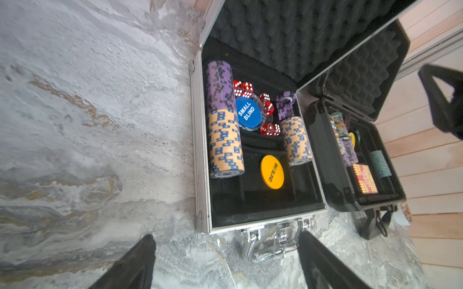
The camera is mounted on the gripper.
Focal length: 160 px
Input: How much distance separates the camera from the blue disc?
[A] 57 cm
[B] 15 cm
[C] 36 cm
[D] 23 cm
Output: D
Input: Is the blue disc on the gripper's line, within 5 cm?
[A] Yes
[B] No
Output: A
